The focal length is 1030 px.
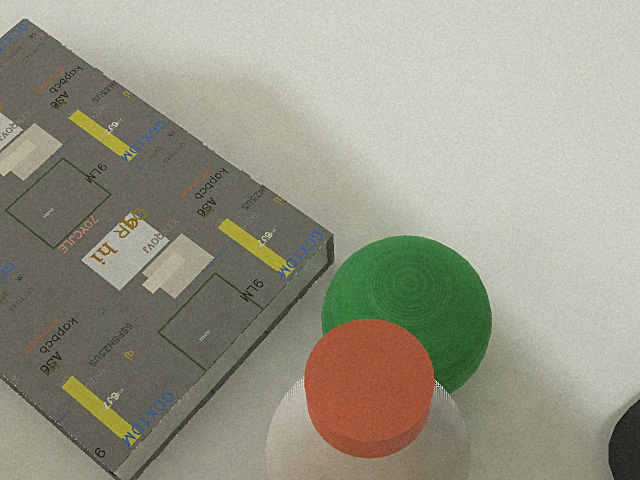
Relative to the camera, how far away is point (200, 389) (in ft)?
1.371

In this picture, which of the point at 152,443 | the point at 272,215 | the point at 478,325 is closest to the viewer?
the point at 478,325

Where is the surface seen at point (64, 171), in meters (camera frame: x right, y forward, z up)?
(-0.112, 0.452, 0.030)

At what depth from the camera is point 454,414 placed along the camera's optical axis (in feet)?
0.921

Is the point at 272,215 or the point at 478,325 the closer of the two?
the point at 478,325

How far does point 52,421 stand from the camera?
1.391 ft

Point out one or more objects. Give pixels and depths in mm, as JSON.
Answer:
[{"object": "book", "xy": [129, 257], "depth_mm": 431}]

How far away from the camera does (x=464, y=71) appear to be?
503mm

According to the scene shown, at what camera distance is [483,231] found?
46.0 cm

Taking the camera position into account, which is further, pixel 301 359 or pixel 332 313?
pixel 301 359

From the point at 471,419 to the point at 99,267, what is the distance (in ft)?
0.543

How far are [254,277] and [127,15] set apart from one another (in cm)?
18.2

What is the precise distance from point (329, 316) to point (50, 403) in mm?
114

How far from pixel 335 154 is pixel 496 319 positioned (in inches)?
4.31

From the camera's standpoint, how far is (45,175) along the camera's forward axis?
1.481 feet

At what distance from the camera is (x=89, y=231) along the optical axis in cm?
43.7

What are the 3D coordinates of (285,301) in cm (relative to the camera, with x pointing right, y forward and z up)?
(-1.5, 44.0, -2.6)

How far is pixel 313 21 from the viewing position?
20.54 inches
